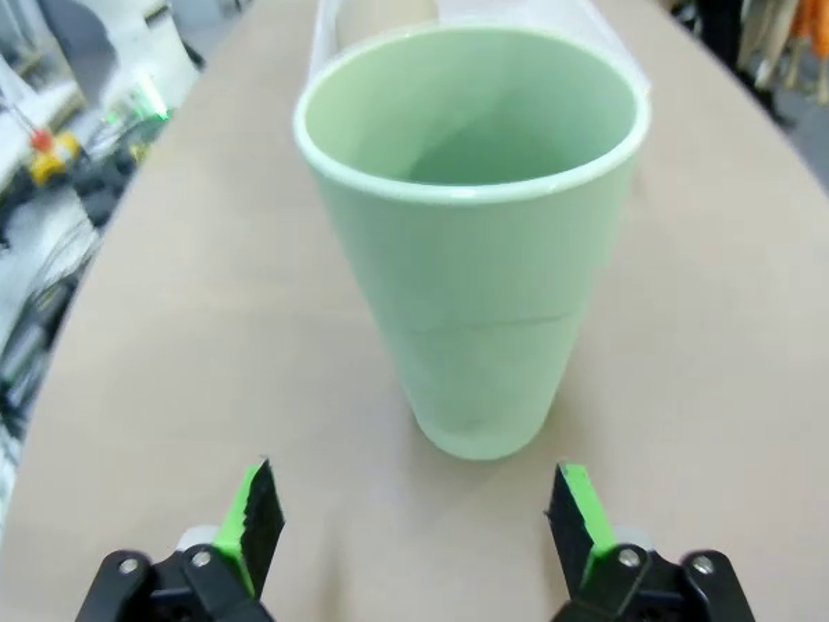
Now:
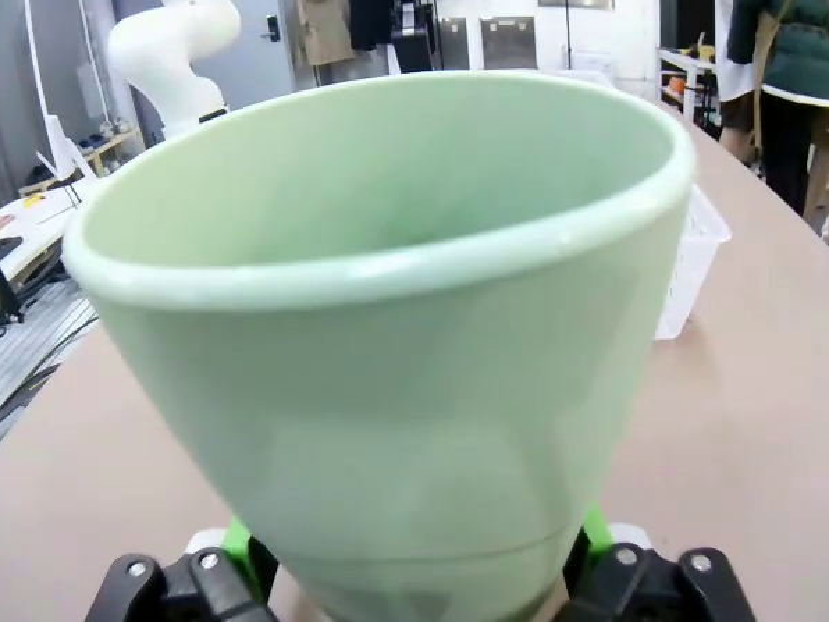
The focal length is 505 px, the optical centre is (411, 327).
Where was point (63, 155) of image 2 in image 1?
[8, 81]
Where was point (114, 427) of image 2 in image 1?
[165, 301]
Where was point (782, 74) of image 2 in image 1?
out of view
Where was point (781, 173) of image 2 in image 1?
[714, 18]
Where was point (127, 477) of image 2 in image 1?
[193, 336]
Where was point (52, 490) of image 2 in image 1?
[124, 368]
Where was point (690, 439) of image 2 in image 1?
[634, 242]
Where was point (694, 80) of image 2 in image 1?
out of view
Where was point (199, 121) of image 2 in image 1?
[148, 23]
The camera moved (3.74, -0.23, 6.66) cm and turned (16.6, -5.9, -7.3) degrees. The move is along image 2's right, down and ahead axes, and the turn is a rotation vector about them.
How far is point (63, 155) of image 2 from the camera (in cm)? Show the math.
In image 1: (8, 81)
Lens distortion: too large to triangulate
Depth by eye ≈ 73.0 cm
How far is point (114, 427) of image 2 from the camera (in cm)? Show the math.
In image 1: (165, 301)
Lens distortion: too large to triangulate
Depth by eye ≈ 25.1 cm
